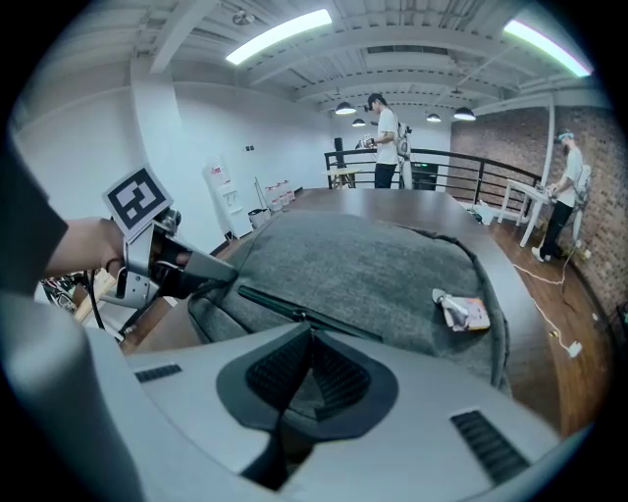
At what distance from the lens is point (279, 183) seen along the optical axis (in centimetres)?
313.1

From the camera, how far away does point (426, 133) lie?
10.979 feet

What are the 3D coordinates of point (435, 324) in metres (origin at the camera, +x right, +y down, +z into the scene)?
(0.129, 0.079, 0.121)

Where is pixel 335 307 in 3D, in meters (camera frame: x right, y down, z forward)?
(0.019, 0.052, 0.126)

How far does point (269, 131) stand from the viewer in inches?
104.79

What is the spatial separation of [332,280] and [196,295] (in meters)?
0.203

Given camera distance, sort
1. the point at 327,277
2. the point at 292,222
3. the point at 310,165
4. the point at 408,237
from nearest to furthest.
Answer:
the point at 327,277, the point at 408,237, the point at 292,222, the point at 310,165

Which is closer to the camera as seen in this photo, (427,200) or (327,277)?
(327,277)

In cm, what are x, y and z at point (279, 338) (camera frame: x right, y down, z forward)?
(-2.2, 5.6, 8.4)

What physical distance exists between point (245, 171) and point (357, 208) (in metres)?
2.680

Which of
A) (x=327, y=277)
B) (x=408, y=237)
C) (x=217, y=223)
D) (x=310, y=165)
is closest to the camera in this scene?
(x=327, y=277)

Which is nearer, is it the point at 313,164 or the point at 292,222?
the point at 292,222

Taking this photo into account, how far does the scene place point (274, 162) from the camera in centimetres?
293.0

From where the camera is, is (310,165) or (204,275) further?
(310,165)

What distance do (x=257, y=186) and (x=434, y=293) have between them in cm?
313.8

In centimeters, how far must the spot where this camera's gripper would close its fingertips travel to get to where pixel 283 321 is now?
2.9

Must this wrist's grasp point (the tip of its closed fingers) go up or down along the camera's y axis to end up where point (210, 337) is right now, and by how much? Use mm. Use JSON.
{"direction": "down", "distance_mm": 51}

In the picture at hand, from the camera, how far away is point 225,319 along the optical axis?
0.467ft

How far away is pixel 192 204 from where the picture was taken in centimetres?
168.2

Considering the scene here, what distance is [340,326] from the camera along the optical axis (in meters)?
0.116

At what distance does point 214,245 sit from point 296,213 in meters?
2.302

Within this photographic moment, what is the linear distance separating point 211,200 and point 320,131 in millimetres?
4294

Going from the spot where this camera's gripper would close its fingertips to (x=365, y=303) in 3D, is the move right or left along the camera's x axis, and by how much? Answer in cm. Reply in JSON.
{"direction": "right", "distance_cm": 5.5}

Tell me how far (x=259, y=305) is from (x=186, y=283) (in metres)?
0.127

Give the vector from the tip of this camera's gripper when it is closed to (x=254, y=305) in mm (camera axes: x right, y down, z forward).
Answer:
(-54, 4, 34)

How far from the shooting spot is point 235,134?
81.38 inches

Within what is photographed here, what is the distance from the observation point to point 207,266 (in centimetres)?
16.4
